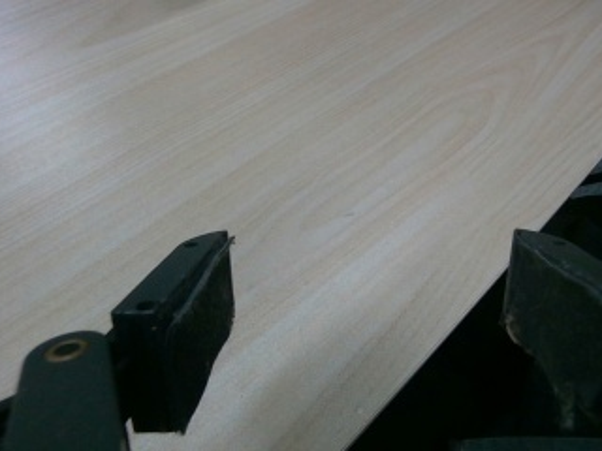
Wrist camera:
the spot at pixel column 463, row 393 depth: 0.127 meters
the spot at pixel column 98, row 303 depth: 0.150 meters
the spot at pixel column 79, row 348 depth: 0.068 meters
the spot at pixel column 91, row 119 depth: 0.204 meters
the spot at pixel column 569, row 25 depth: 0.234 meters
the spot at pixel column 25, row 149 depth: 0.194 meters
